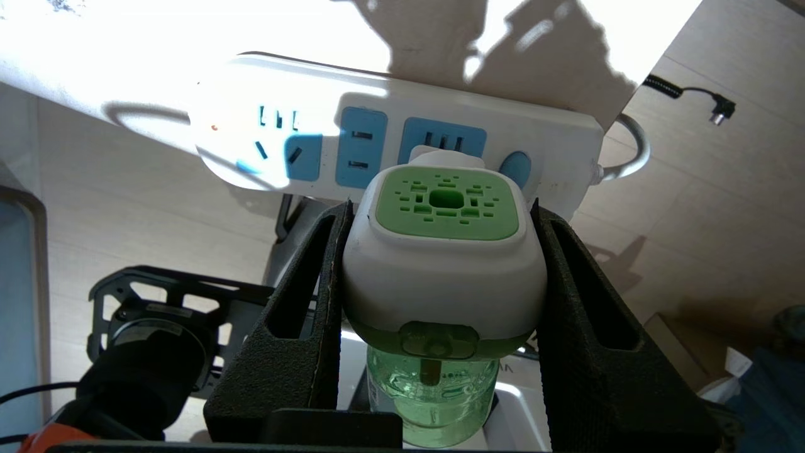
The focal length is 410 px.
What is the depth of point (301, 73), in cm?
18.0
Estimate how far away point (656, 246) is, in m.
1.128
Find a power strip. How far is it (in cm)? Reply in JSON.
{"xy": [303, 124], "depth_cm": 19.1}
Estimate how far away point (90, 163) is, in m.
0.993
